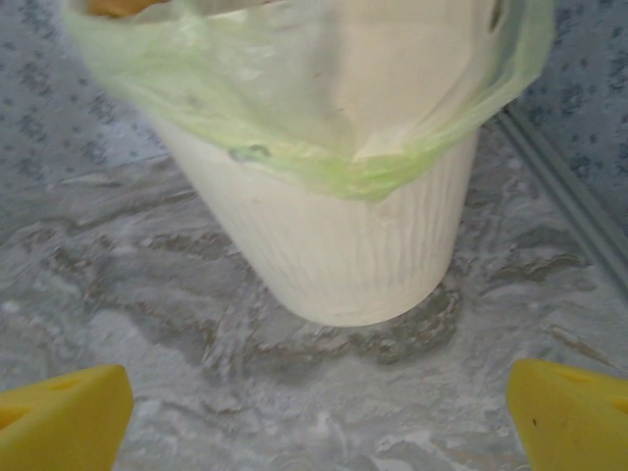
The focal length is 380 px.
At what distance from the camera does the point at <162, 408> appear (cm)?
36.2cm from the camera.
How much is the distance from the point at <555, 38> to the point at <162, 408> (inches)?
approx 24.5in
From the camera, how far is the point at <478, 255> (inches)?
Around 15.6in.
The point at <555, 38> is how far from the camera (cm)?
About 47.9cm.
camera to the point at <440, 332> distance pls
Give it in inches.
Depth: 14.0in.
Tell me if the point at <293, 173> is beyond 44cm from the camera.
No.
